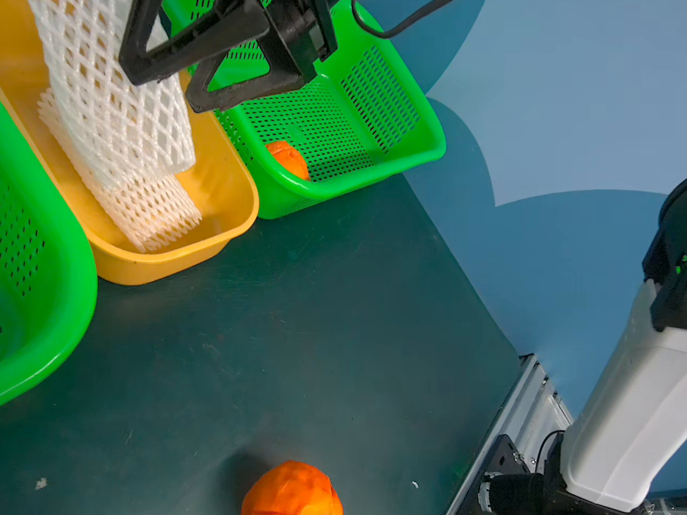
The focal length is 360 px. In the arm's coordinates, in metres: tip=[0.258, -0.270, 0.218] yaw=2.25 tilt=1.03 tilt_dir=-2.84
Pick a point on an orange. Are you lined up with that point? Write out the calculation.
Orange: pixel (290, 505)
Spot straight below the gripper: (141, 504)
Gap right in the image ≈ 0.090 m
Gap up in the image ≈ -0.001 m
Image right, in the arm's axes = (cos(yaw), sin(yaw)) = (cos(2.25), sin(2.25)) = (-0.628, 0.778)
Image up, in the arm's axes = (-sin(yaw), cos(yaw)) = (-0.778, -0.628)
Move = gap right × image right + gap up × image up = 0.090 × (-0.628, 0.778) + (-0.001) × (-0.778, -0.628) = (-0.056, 0.071) m
Target = tip + move = (0.258, -0.270) + (-0.056, 0.071) = (0.202, -0.199) m
Length of the move = √((-0.056)² + 0.071²) = 0.090 m
Lined up (within 0.02 m)? 0.090 ≥ 0.02, so no
